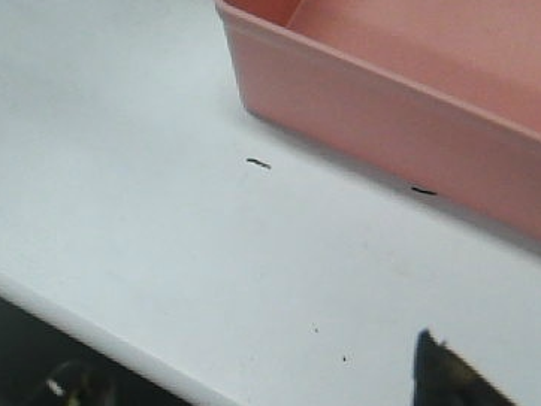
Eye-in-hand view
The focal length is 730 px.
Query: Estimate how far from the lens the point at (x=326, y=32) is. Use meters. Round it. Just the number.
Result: 0.48
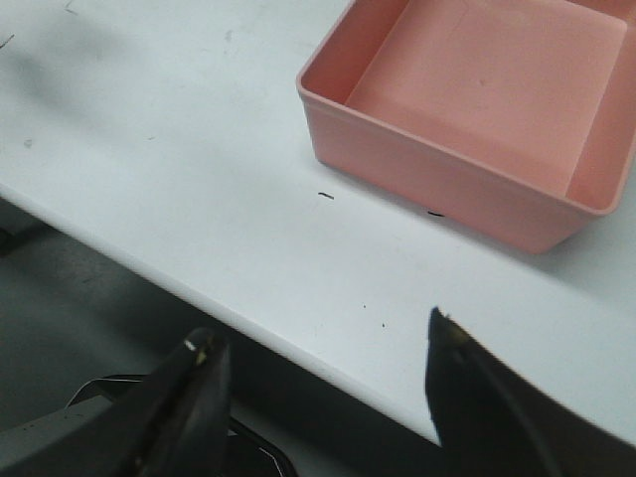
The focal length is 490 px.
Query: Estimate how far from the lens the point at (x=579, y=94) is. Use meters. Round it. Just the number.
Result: 0.48
